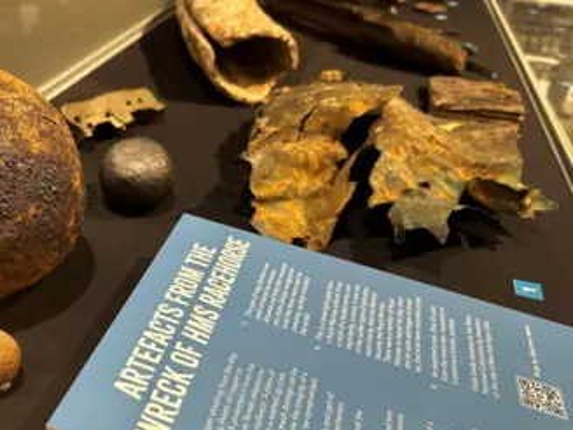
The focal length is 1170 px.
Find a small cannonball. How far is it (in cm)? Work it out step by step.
Pixel: (137, 175)
Opposite edges: (124, 212), (149, 138)
Apparent size = √((149 − 124)² + (212 − 138)²) = 78 px
Actual size ≈ 5.5 cm
Depth = focal length × actual size ÷ apparent size = 1170 × 5.5 ÷ 78 = 82.5 cm
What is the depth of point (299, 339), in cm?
69.0
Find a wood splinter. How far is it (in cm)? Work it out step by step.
Pixel: (474, 100)
Opposite edges: (430, 93), (524, 109)
Apparent size = √((524 − 430)² + (109 − 93)²) = 95 px
Actual size ≈ 8.1 cm
Depth = focal length × actual size ÷ apparent size = 1170 × 8.1 ÷ 95 = 99.8 cm
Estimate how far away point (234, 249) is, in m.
0.76
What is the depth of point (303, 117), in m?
0.89
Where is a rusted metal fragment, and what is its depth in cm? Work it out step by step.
Pixel: (446, 168)
Opposite edges: (371, 144), (554, 203)
Apparent size = √((554 − 371)² + (203 − 144)²) = 192 px
Actual size ≈ 14.0 cm
Depth = focal length × actual size ÷ apparent size = 1170 × 14.0 ÷ 192 = 85.3 cm
